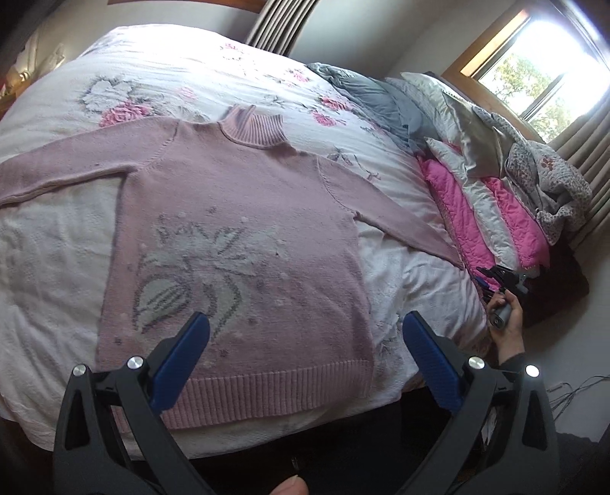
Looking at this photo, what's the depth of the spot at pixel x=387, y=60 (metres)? ~1.54 m
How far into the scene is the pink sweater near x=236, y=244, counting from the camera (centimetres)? ~35 cm
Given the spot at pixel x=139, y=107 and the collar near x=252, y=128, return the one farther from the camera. the collar near x=252, y=128
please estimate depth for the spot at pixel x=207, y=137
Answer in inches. ~16 in
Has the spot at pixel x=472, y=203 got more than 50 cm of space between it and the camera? yes
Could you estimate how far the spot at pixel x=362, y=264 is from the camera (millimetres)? ~452 mm
